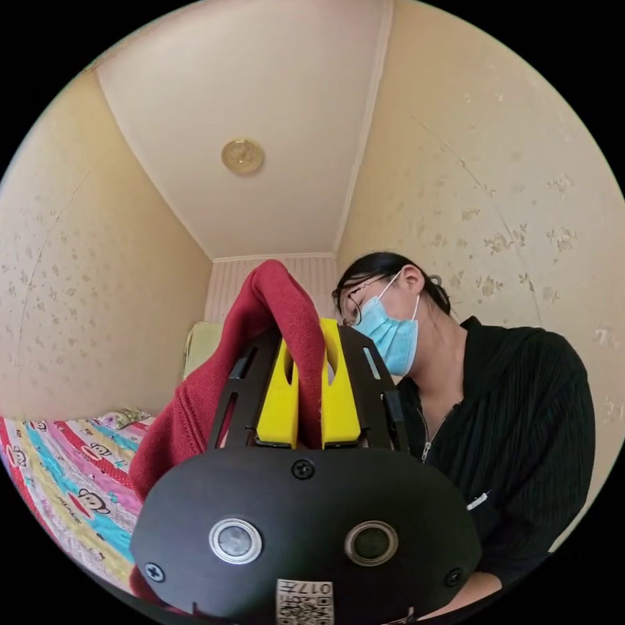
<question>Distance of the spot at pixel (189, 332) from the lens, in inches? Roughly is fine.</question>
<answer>I'd say 93 in.</answer>
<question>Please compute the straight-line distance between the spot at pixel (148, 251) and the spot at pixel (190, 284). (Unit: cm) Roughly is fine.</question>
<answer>I get 88 cm.</answer>
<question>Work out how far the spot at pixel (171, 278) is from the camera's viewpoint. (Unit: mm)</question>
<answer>I'd say 2048 mm.</answer>
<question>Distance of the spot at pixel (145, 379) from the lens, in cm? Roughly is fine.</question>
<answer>Roughly 147 cm from the viewpoint.</answer>
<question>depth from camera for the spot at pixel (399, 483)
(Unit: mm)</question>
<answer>I'd estimate 38 mm.</answer>
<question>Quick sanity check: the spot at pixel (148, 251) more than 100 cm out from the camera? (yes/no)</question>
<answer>Yes.</answer>
